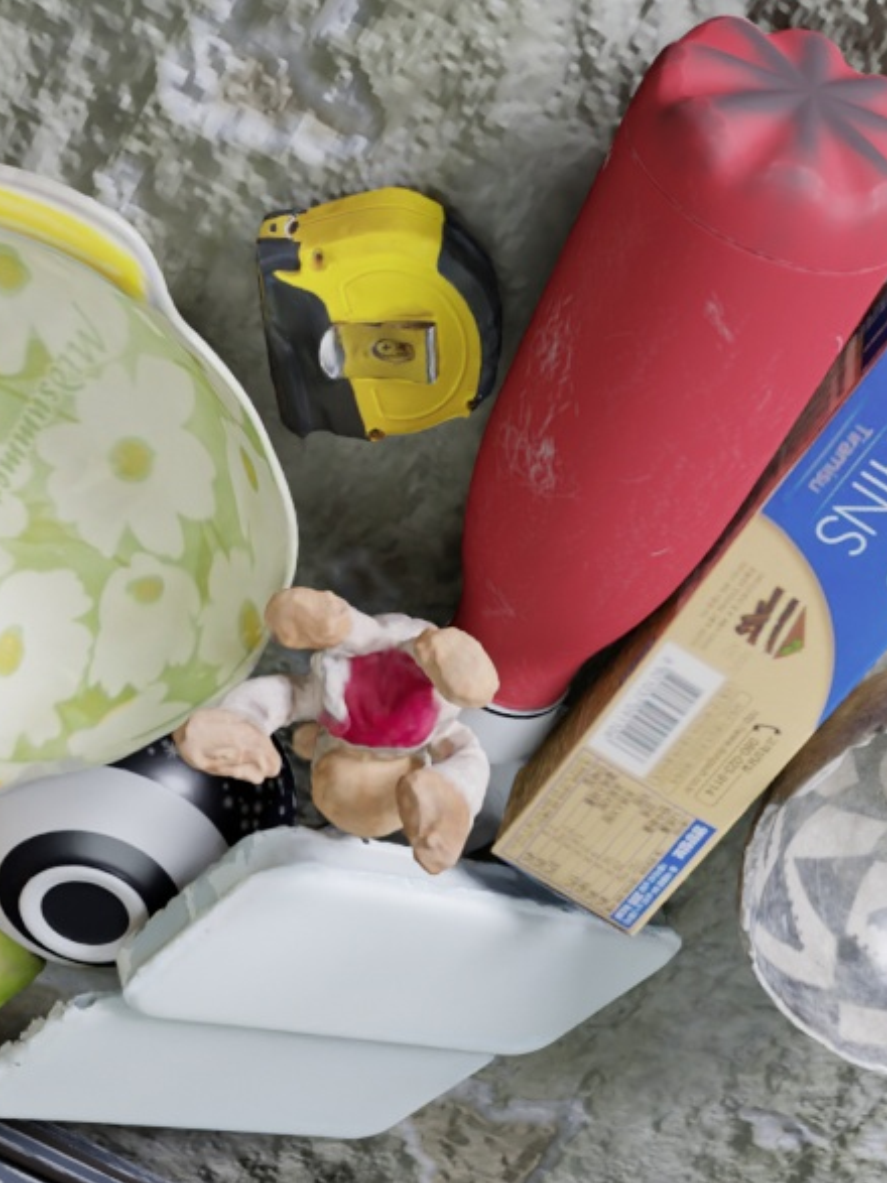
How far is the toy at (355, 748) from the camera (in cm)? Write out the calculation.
Edges: (181, 725), (464, 852)
True span ≈ 9.0 cm
Span in the image = √((464 - 181)² + (852 - 725)²) = 310 px
Focal length ≈ 1850 px
Depth = focal length × true span / span in the image = 1850 × 9.0 / 310 = 53.7 cm
